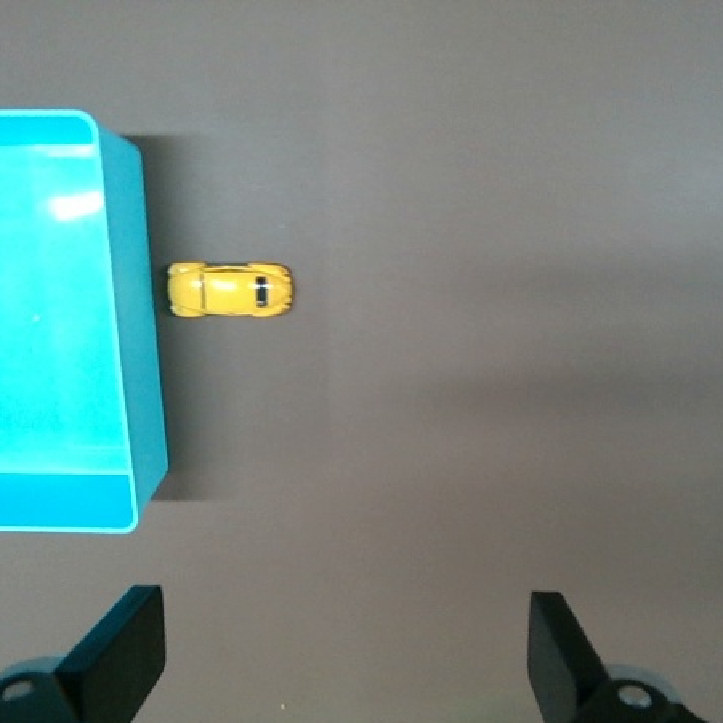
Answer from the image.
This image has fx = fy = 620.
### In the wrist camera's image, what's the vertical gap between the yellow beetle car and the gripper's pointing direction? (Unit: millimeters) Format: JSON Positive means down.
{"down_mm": -117}

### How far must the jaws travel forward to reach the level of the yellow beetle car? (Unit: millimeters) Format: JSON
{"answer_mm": 373}

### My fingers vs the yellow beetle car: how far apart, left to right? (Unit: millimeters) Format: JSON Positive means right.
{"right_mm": -101}

